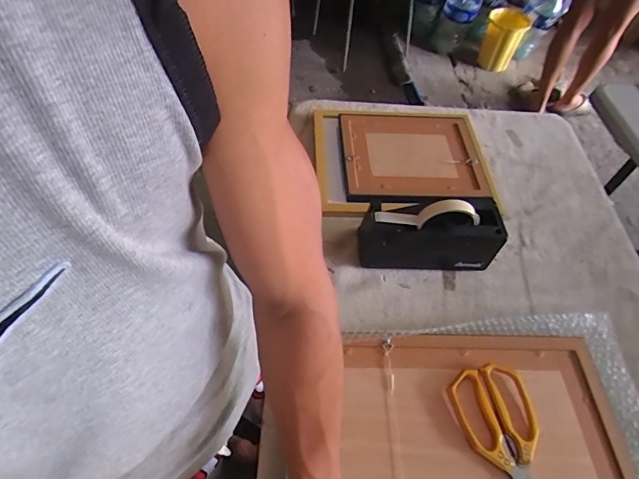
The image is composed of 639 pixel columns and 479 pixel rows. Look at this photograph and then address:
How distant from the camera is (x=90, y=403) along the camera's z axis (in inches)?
9.25

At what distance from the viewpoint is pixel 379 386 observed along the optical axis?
0.525 meters

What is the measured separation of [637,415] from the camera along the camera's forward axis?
53.7 centimetres

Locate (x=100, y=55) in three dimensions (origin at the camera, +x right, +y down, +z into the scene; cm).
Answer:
(-7.5, -6.4, 14.1)

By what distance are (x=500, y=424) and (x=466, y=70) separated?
2.228 m

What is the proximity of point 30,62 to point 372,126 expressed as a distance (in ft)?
2.445

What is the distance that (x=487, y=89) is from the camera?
7.415 feet

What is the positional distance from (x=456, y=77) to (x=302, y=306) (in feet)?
7.742

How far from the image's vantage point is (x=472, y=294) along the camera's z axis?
2.082ft

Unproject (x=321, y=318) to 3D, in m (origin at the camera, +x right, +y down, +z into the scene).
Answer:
(0.002, 0.060, 0.307)

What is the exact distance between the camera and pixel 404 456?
48.2 cm

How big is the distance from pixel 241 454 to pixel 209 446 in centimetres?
75.4

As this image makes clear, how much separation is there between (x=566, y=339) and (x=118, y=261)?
606 millimetres

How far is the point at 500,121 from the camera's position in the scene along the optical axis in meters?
0.894

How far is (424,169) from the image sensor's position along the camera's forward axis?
2.537ft

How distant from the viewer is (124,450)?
28.8 centimetres

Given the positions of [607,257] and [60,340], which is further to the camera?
[607,257]

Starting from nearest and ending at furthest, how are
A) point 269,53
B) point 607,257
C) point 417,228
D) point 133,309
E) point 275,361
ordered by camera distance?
point 269,53, point 133,309, point 275,361, point 417,228, point 607,257

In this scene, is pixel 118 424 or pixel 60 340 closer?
pixel 60 340

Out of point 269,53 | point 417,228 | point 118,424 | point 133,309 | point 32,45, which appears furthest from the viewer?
point 417,228

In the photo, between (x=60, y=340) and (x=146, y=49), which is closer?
(x=146, y=49)

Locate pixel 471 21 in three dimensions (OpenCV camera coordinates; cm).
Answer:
(90.6, -129.6, 243.4)

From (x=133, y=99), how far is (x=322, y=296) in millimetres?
190
